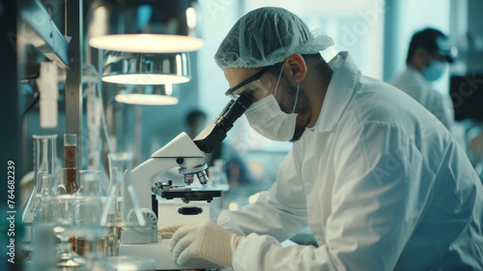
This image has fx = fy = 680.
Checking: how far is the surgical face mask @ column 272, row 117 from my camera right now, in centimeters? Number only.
166.2
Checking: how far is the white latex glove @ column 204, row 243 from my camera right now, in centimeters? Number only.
149.3
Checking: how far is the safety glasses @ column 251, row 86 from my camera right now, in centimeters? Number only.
164.3
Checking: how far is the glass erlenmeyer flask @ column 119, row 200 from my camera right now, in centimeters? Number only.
133.9
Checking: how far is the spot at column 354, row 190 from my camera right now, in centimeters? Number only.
141.6
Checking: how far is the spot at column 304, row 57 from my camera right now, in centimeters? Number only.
165.6
